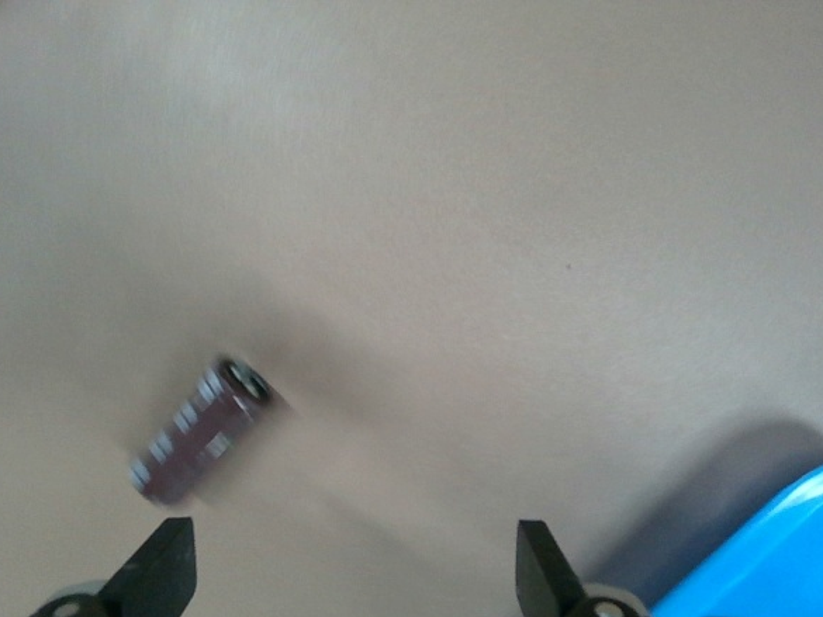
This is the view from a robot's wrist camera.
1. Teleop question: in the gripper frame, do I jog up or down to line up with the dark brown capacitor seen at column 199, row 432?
It's up.
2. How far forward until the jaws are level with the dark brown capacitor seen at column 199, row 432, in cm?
5.6 centimetres or so.
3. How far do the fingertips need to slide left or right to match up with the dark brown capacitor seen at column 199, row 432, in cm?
Estimate: 6.6 centimetres left.
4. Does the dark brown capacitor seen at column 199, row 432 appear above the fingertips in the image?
Yes.
